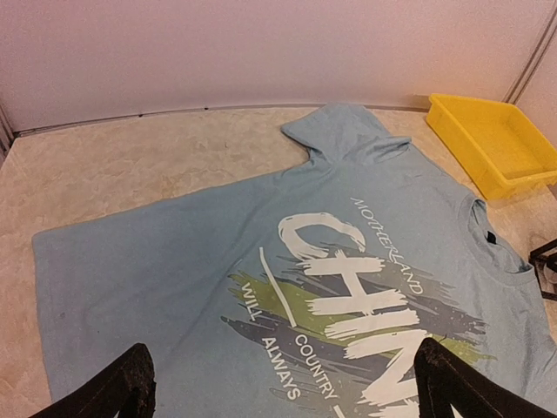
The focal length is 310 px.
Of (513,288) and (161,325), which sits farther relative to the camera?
(513,288)

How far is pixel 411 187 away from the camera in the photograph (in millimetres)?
438

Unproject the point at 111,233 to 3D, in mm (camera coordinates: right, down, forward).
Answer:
(-197, 29, 325)

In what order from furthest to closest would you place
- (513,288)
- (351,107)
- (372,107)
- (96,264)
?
(372,107) → (351,107) → (513,288) → (96,264)

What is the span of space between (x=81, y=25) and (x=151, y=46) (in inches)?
4.55

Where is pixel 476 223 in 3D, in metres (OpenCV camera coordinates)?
(0.306, 0.022, 0.411)

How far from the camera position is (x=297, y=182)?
41.1 cm

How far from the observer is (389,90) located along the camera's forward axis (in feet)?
1.86

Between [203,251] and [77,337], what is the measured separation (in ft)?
0.55

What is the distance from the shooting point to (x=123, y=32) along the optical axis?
35.2cm

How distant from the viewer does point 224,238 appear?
13.58 inches

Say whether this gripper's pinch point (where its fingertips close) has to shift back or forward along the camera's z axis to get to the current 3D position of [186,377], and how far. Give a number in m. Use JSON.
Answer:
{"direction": "forward", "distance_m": 0.153}

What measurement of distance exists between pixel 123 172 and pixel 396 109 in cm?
53.2

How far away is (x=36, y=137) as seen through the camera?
1.304 ft

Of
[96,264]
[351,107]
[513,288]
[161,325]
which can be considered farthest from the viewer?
[351,107]

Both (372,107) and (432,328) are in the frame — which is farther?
(372,107)

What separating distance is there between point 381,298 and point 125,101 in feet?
1.57

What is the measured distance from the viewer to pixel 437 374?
0.252 feet

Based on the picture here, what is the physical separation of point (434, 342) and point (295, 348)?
21.9 centimetres

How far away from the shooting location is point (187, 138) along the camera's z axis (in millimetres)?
437

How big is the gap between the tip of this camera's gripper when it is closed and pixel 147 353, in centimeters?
4.8

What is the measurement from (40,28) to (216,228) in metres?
0.39

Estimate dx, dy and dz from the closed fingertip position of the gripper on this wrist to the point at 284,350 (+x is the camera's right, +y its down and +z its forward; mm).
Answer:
(3, 86, 183)

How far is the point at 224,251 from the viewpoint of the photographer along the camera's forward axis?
1.099 ft

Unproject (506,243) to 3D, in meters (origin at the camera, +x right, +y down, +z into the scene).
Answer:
(0.354, 0.053, 0.388)

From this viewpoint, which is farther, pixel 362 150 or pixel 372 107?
pixel 372 107

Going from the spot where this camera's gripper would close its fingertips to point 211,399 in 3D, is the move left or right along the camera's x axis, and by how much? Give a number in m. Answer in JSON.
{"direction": "left", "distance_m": 0.062}
